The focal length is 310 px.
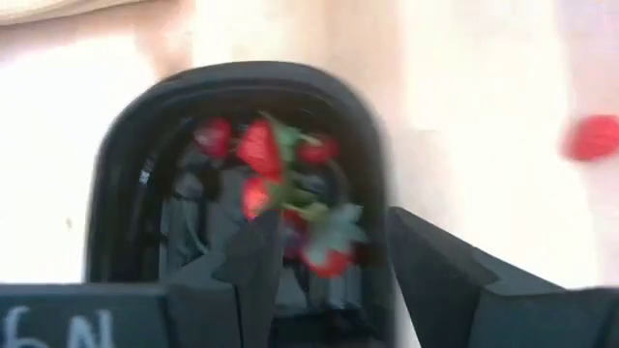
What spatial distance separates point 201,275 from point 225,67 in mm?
127

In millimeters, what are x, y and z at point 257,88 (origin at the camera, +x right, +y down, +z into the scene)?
(-26, -44, 162)

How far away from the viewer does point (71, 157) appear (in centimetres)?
21.6

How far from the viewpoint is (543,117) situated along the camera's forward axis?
0.19 meters

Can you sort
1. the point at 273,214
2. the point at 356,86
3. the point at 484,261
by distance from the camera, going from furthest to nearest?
the point at 356,86
the point at 273,214
the point at 484,261

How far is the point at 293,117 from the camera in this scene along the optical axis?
0.17 m

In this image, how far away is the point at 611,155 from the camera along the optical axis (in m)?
0.18

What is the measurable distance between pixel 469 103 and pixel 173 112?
17.7 centimetres

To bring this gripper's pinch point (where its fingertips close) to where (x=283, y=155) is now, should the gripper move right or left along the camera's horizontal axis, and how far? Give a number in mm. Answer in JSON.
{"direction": "left", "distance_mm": 24}

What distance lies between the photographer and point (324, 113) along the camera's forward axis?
0.539 feet

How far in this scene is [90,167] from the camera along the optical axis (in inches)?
8.41

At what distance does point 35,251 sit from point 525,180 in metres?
0.32

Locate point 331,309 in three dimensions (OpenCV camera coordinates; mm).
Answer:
(13, 81, 185)

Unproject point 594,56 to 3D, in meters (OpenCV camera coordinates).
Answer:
(0.174, -0.071, 0.189)

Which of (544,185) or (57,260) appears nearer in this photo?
(544,185)

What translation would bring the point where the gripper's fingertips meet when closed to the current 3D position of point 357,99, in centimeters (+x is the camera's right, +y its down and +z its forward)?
(1.3, -5.5, 4.3)

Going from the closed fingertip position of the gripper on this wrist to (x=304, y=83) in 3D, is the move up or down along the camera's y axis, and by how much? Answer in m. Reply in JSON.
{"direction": "up", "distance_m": 0.063}

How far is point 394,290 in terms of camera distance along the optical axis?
145 mm

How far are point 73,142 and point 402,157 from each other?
224 millimetres

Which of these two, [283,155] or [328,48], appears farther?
[328,48]

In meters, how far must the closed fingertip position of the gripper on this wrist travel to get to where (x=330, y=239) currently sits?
0.06

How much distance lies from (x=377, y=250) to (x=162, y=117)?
13.7cm

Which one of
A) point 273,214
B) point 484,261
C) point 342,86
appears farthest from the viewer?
point 342,86

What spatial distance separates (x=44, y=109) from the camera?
0.22m

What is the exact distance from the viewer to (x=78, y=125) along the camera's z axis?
0.713ft

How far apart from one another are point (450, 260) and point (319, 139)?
11.7 centimetres

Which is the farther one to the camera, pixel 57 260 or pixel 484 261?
pixel 57 260
